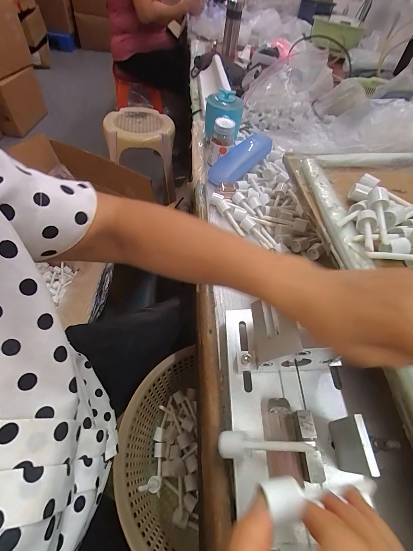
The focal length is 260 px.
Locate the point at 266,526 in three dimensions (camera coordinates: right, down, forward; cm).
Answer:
(3.1, 12.7, 13.2)

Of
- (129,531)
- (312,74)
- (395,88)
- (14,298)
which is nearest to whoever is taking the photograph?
(14,298)

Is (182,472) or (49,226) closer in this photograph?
(49,226)

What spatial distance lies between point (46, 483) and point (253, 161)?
52.7cm

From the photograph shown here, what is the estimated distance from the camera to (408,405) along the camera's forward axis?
0.626 feet

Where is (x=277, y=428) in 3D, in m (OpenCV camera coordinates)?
(0.066, 0.143, 0.242)

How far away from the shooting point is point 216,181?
49.9 cm

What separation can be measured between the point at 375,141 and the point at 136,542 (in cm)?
67.7

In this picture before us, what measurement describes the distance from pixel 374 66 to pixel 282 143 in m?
0.999

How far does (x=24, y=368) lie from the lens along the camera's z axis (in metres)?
0.176

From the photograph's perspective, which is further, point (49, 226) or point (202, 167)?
point (202, 167)

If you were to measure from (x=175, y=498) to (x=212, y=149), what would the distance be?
0.636m

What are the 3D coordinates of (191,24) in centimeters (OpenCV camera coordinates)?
(-9.5, -155.0, 160.5)

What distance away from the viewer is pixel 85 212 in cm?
22.1

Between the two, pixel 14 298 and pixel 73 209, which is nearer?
pixel 14 298

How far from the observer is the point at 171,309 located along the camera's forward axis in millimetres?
475

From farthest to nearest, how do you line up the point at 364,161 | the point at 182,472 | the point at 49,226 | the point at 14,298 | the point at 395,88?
the point at 395,88, the point at 182,472, the point at 364,161, the point at 49,226, the point at 14,298

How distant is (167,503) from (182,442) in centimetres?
9.2

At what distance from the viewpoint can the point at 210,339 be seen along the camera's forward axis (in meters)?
0.311

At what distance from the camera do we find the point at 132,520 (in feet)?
1.092

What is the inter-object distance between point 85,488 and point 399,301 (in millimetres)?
298

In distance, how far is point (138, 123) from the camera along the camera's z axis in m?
1.348

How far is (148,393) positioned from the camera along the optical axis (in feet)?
1.424
